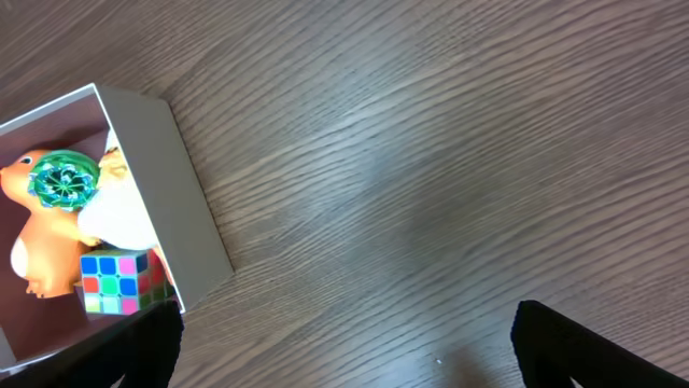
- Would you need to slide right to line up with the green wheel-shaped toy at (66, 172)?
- nope
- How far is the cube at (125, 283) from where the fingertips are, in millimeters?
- 302 millimeters
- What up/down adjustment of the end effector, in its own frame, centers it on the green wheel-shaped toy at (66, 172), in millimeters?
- down: 40 millimeters
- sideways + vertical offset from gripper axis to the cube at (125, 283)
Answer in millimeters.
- left: 199 millimeters and down: 137 millimeters
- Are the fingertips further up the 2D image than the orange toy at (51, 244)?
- nope
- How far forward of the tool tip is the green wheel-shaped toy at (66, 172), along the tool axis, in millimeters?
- 211 millimeters
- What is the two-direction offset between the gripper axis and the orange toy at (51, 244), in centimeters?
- left: 26.8 centimeters and down: 10.4 centimeters
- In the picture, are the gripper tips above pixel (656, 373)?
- yep
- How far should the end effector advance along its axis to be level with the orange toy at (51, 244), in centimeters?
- 19.5 centimeters
